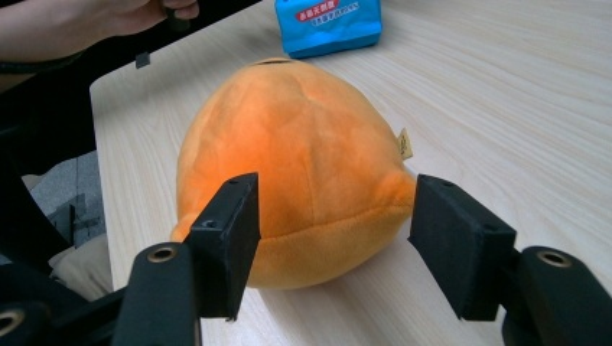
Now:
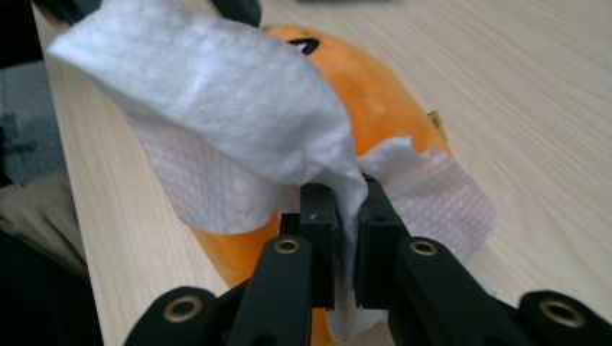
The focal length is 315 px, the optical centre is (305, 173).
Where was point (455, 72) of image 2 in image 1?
[441, 99]
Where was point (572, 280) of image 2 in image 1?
hidden
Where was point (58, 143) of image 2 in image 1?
hidden
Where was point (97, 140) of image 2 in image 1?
[129, 198]
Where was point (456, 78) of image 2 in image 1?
[442, 104]
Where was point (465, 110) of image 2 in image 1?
[452, 131]
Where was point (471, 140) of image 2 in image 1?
[460, 158]
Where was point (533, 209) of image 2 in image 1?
[529, 217]
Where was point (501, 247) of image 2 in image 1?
hidden
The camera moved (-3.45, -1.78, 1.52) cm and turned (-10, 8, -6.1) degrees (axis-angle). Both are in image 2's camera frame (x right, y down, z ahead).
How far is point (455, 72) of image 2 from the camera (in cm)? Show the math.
In image 1: (441, 99)
Lens distortion: small
With the camera's turn undone = (441, 99) rotated by (10, -8, 6.1) degrees = (407, 56)
Shift in x = 407 - 455 = -48 px
Pixels from centre = 407 - 305 = 102 px
Depth = (focal length × move right - pixels from centre × move ahead) / shift = (315 × (-3.45) - 102 × 1.52) / (-48) = (-1086.75 - 155.04) / (-48) = -1241.79 / (-48) = 25.9 cm
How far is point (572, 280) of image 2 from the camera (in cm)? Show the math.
In image 1: hidden, so can't triangulate
Depth by eye ≈ 16.9 cm
